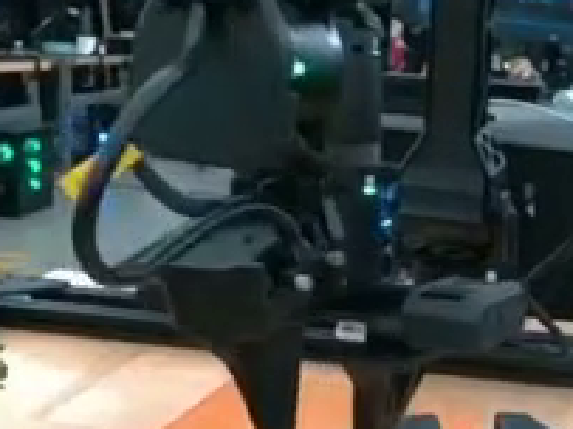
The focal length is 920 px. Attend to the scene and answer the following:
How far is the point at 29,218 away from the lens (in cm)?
508.0

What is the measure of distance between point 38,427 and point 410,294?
0.948ft

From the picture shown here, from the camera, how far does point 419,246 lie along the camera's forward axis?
646mm

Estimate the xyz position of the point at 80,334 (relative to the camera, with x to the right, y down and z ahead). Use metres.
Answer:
(-0.160, 0.095, 0.732)

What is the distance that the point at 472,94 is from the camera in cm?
60.3

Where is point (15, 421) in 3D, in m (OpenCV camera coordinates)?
(-0.164, 0.128, 0.569)

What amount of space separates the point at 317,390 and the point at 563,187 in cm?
68.0

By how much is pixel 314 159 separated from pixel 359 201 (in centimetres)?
3.2

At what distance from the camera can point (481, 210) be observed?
623 mm

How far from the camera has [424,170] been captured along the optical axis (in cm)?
62.1

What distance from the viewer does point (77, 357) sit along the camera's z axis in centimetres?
68.6

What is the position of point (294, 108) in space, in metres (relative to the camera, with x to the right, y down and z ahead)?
(0.004, -0.035, 0.312)

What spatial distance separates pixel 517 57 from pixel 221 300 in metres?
1.093

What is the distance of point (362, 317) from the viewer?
37.9 cm

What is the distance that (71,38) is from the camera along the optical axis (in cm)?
555.8

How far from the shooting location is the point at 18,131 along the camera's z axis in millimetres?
5358
